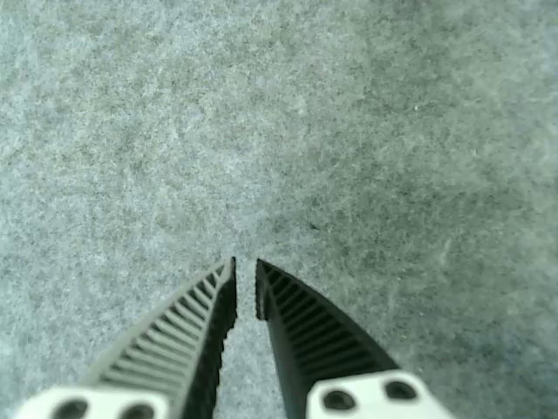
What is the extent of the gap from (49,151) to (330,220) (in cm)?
12.9

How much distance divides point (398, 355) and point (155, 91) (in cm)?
14.8

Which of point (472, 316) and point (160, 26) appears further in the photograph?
point (160, 26)

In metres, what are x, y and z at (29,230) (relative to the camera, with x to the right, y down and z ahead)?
(-0.111, 0.009, 0.177)

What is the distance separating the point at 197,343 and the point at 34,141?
144 mm

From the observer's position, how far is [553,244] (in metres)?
0.146

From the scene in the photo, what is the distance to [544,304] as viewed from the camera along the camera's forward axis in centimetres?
14.5

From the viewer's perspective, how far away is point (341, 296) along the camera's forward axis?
155mm

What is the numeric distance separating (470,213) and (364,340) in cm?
8.6

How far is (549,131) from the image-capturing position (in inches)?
5.88

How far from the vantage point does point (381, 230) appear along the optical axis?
0.155 meters

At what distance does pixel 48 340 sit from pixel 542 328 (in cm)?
19.9

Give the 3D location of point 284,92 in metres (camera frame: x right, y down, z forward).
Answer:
(0.003, -0.049, 0.165)

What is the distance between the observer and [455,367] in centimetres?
14.7

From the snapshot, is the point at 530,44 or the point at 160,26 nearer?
the point at 530,44

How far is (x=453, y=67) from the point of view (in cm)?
15.6

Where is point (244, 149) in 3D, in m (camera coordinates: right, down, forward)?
(-0.014, -0.025, 0.166)

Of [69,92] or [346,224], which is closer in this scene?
[346,224]

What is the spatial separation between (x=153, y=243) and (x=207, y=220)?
2.6 centimetres

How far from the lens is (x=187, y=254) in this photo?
0.544 feet

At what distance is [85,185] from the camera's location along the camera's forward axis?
175 mm
